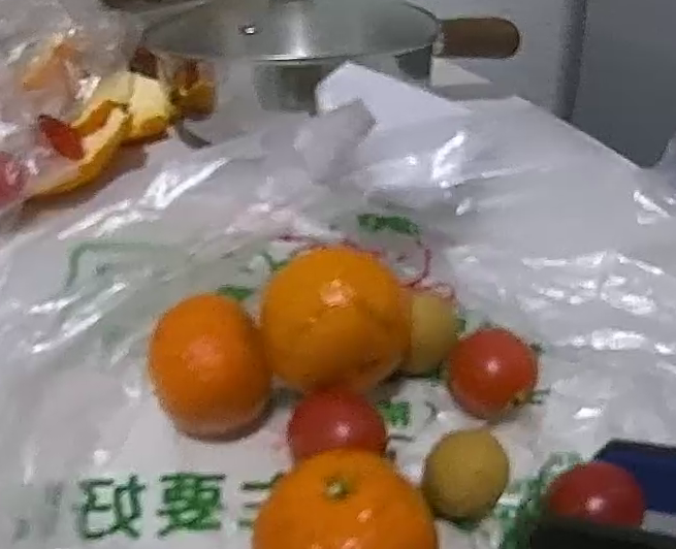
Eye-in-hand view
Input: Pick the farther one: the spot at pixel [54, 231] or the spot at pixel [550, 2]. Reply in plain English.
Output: Measured from the camera, the farther of the spot at pixel [54, 231] and the spot at pixel [550, 2] is the spot at pixel [550, 2].
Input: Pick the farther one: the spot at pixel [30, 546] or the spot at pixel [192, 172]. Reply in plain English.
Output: Measured from the camera, the farther of the spot at pixel [30, 546] and the spot at pixel [192, 172] is the spot at pixel [192, 172].
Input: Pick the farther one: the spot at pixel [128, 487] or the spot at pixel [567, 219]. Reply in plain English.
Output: Measured from the camera, the farther of the spot at pixel [128, 487] and the spot at pixel [567, 219] is the spot at pixel [567, 219].
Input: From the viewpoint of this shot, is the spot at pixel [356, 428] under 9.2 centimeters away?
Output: no
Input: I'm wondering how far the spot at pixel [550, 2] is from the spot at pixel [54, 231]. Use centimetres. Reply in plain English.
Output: The actual distance between the spot at pixel [54, 231] and the spot at pixel [550, 2] is close to 76.0 centimeters.
